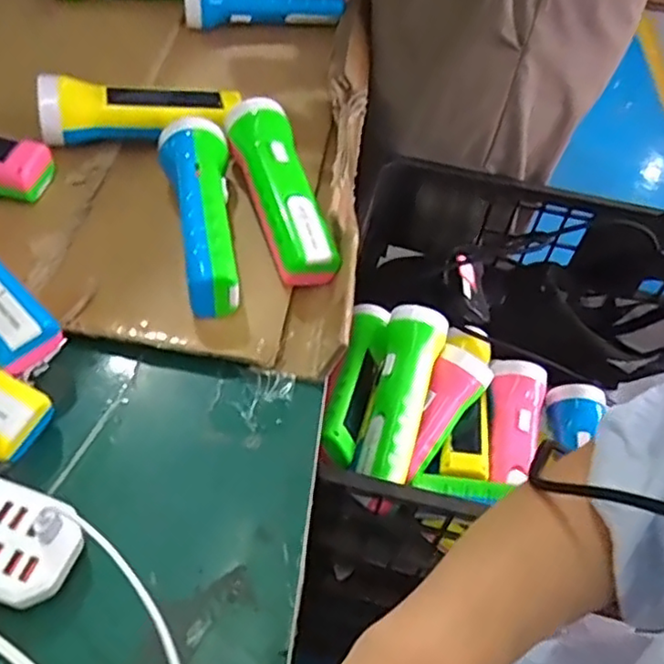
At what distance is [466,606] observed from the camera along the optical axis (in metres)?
0.288

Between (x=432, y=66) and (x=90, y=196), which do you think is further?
(x=432, y=66)

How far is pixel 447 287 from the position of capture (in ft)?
2.142

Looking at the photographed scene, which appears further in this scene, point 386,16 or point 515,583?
point 386,16

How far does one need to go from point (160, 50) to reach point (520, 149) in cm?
38.6

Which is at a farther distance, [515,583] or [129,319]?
[129,319]

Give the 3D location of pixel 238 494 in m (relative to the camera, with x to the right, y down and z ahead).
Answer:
(-0.056, 0.097, 0.386)

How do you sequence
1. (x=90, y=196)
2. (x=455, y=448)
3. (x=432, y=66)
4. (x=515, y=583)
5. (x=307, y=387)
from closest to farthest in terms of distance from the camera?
1. (x=515, y=583)
2. (x=307, y=387)
3. (x=90, y=196)
4. (x=455, y=448)
5. (x=432, y=66)

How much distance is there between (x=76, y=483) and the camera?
0.374m

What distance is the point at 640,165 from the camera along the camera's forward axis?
2079 millimetres

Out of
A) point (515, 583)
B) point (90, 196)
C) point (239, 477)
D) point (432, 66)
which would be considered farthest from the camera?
point (432, 66)

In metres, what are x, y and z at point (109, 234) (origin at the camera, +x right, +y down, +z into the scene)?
(-0.160, -0.070, 0.468)

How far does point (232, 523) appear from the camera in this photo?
0.375 m

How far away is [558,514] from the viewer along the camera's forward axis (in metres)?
0.323

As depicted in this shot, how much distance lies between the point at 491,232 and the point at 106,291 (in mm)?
483

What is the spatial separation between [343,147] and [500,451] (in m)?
0.299

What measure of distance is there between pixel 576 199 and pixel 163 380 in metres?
0.510

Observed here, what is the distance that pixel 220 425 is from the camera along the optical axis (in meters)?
0.411

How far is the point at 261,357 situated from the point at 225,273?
61 mm

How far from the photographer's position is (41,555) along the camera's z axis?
327mm

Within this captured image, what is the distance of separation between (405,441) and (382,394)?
0.051 meters

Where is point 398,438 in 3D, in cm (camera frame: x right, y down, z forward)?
(5.4, 8.6, 52.5)

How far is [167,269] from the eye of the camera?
0.442 m
